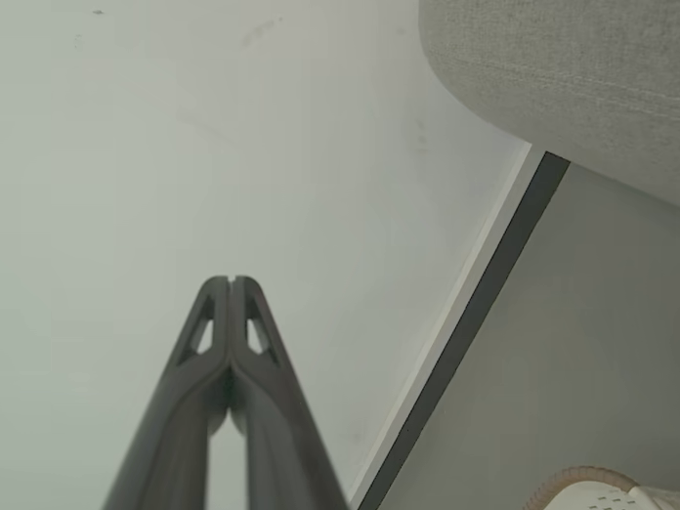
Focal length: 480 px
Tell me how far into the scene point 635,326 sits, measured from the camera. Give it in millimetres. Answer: 574 millimeters.
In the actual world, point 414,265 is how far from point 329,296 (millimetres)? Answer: 124 millimeters.
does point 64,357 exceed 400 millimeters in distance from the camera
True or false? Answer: True.
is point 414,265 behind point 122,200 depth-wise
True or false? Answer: True.
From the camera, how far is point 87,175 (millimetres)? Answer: 509 millimeters.
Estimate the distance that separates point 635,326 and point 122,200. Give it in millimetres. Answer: 589 millimeters.
